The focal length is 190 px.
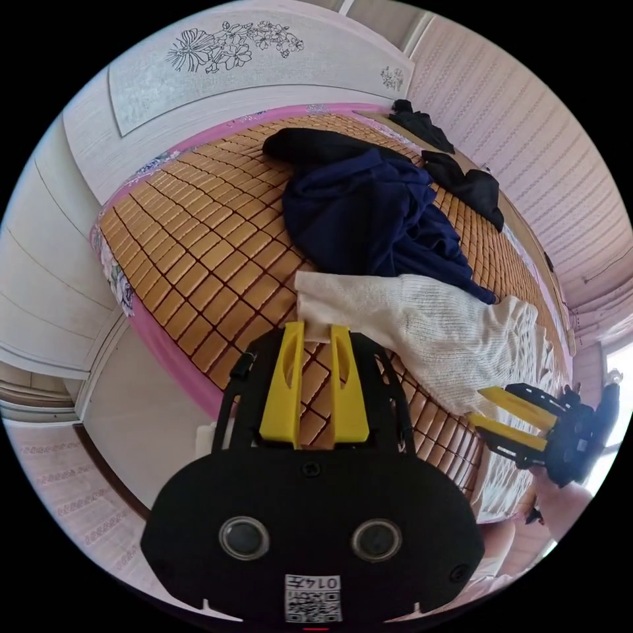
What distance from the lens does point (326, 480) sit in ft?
0.139

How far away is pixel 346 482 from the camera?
4.1 centimetres

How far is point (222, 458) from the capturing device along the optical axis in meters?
0.045

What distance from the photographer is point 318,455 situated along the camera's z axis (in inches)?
1.92

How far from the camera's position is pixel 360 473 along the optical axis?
1.72 inches

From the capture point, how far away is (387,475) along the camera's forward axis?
0.043m

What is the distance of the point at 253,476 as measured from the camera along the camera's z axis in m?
0.042
